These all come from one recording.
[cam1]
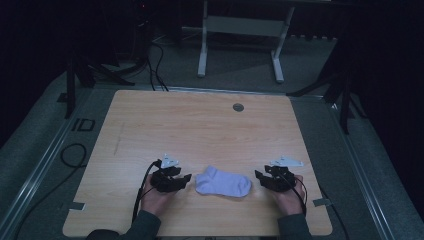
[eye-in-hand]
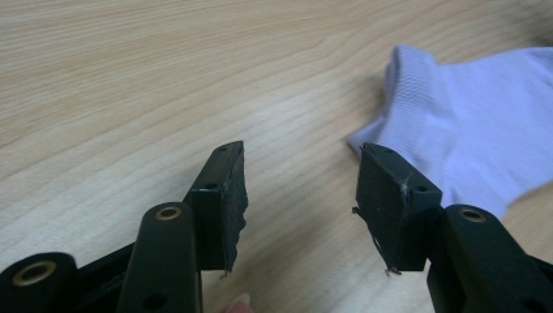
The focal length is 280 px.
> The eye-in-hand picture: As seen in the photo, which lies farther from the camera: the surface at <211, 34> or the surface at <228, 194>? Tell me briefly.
That would be the surface at <211, 34>.
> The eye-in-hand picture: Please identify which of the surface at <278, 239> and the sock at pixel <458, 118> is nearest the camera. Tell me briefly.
The surface at <278, 239>, I think.
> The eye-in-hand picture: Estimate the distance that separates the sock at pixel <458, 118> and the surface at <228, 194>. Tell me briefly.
About 14.8 centimeters, straight-line.
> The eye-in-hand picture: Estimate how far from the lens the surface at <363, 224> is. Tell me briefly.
That's 12.4 centimeters.
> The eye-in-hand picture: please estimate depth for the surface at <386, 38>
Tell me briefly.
About 18.9 centimeters.
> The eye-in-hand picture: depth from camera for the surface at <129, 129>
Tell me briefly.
About 12.3 centimeters from the camera.
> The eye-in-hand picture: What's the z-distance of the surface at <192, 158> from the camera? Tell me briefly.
It's about 12.3 centimeters away.
